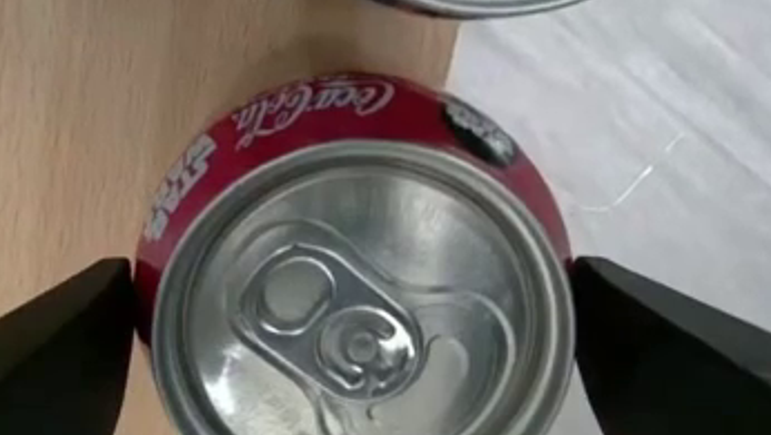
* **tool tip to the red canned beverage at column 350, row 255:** 0.017 m
